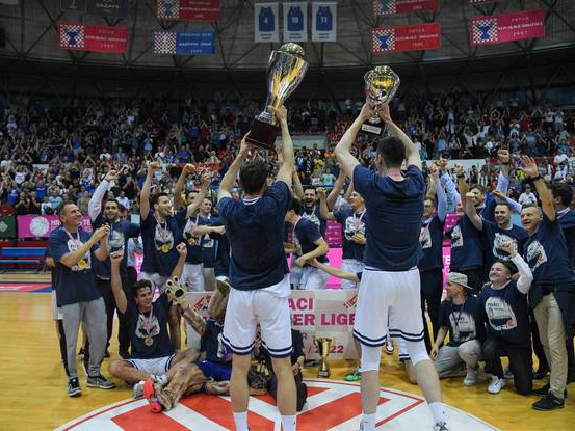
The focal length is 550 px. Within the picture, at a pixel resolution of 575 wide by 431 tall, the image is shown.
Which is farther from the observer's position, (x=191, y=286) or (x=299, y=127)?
(x=299, y=127)

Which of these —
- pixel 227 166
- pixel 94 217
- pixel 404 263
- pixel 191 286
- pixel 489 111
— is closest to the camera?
pixel 404 263

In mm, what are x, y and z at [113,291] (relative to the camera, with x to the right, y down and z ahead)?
(-1759, 769, 5494)

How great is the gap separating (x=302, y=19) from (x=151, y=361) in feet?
56.1

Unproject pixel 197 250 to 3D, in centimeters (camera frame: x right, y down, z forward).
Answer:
(-122, 48, 733)

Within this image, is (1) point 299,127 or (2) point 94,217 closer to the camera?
(2) point 94,217

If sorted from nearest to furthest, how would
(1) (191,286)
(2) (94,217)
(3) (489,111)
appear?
(2) (94,217), (1) (191,286), (3) (489,111)

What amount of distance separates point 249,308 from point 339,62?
2198 centimetres

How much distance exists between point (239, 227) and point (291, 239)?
2.77m

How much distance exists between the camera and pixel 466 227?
6.04m

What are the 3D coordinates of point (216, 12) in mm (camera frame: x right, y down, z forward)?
(-2604, -7462, 20041)

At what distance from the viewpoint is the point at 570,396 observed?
535cm

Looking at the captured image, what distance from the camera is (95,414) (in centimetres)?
480

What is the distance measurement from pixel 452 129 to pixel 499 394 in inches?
749

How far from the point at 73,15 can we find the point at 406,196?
23268 millimetres

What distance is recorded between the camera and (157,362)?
221 inches

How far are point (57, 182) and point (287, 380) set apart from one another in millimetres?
15855

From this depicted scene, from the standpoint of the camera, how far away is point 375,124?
15.3 feet

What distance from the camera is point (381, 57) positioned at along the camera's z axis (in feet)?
78.9

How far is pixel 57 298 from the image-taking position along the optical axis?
5.29 metres

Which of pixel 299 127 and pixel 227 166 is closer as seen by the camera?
pixel 227 166

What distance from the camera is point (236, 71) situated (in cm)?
2470

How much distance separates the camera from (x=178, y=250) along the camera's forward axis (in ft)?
19.8
